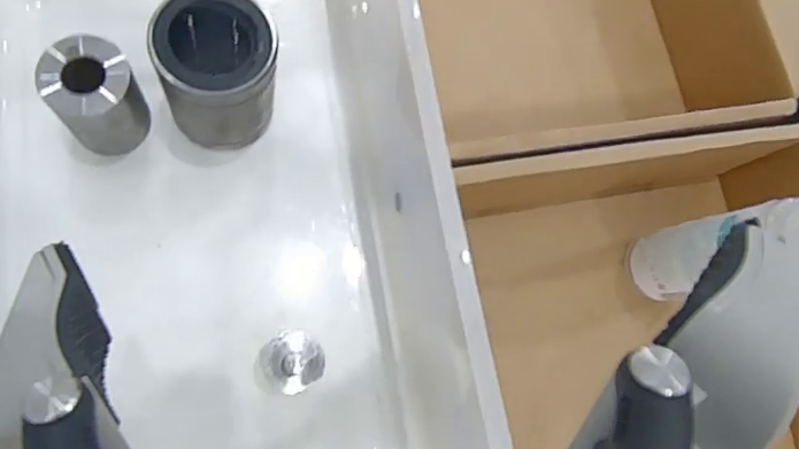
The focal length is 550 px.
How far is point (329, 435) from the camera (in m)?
0.267
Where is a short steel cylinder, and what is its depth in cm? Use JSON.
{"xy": [212, 47], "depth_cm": 24.5}
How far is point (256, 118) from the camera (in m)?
0.261
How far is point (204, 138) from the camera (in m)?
0.269
